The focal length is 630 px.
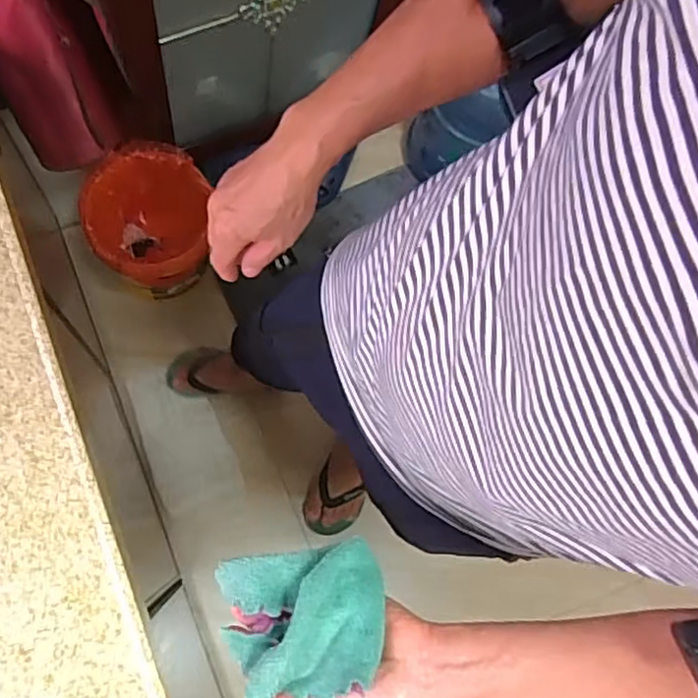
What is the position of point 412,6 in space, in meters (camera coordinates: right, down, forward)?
(0.035, -0.222, 0.422)

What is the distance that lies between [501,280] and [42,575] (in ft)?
1.56

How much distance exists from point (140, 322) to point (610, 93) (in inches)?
50.83

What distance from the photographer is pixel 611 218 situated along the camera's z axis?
0.26 m

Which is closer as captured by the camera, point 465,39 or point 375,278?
point 465,39

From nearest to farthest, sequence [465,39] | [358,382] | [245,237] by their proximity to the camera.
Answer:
[465,39], [245,237], [358,382]

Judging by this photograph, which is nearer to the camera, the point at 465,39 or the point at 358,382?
the point at 465,39

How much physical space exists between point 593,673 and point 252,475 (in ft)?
3.26

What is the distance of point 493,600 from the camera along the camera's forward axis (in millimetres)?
1278

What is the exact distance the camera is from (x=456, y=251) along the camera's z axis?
411mm

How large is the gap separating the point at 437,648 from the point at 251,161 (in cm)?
36.6

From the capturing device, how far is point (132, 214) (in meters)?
1.39

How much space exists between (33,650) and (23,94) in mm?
771

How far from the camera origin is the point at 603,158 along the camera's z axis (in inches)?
10.30

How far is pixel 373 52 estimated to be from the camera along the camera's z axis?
17.16 inches

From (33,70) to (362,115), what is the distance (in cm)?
63.0

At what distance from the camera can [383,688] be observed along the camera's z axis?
420 mm

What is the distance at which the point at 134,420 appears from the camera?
1307 millimetres

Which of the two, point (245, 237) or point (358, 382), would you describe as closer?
point (245, 237)

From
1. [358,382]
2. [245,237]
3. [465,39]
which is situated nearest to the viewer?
[465,39]

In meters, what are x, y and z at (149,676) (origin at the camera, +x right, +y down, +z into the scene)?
(-0.182, 0.293, 0.544)

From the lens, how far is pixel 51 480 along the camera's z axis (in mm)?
568

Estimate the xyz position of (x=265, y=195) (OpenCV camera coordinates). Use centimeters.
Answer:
(-6.9, -12.0, 48.3)
